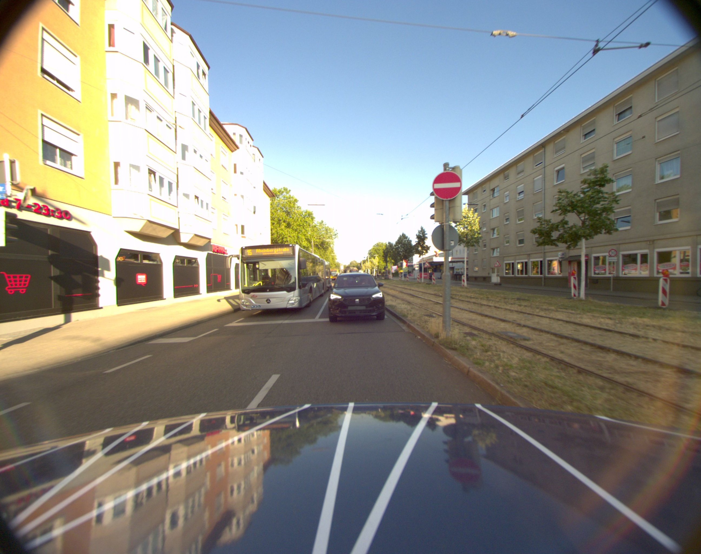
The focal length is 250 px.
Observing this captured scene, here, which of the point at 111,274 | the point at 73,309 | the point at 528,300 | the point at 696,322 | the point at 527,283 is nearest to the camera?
the point at 696,322

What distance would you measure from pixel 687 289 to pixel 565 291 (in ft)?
20.5

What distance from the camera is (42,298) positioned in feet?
25.4

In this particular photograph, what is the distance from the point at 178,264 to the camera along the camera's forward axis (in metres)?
16.5

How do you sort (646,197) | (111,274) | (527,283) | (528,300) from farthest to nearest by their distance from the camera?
1. (527,283)
2. (646,197)
3. (528,300)
4. (111,274)

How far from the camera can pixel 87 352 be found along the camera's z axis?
585cm

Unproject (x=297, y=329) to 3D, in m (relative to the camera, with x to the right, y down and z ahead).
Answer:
(-1.78, 1.60, 7.98)

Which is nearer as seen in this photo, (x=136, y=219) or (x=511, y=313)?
(x=511, y=313)

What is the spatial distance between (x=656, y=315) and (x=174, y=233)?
70.0 ft

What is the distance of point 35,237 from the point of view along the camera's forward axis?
24.9 ft

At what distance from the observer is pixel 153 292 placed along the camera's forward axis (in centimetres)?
1243

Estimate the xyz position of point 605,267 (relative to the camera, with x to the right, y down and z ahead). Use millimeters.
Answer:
(20263, -983, 19630)

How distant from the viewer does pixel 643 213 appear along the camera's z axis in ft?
56.0

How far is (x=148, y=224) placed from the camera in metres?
10.9

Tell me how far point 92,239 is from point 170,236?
4426 mm

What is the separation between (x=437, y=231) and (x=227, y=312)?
33.9ft

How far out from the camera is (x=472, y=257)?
3884 cm

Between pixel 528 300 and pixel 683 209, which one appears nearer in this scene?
pixel 528 300

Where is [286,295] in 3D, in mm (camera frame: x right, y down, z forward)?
(-2581, 636, 9778)

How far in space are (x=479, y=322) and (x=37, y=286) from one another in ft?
46.3

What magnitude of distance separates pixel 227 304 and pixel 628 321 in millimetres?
17164

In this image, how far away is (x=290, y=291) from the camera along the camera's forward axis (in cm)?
974

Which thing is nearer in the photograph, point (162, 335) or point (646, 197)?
point (162, 335)
